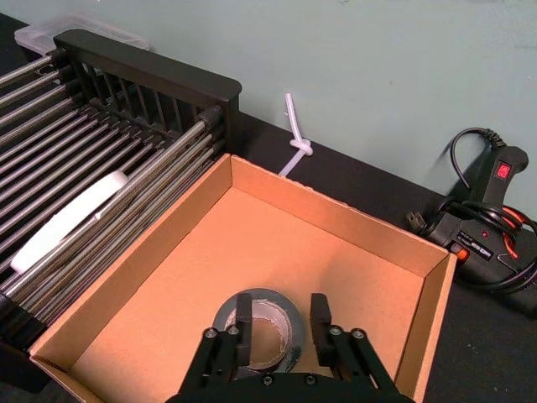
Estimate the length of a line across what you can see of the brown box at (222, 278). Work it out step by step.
True size ≈ 23.4 cm
Opposite edges: (98, 279), (451, 278)
Apparent size = √((451 - 98)² + (279 - 278)²) = 353 px
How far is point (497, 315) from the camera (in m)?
0.247
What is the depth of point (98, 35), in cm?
33.6
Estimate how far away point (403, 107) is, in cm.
29.9
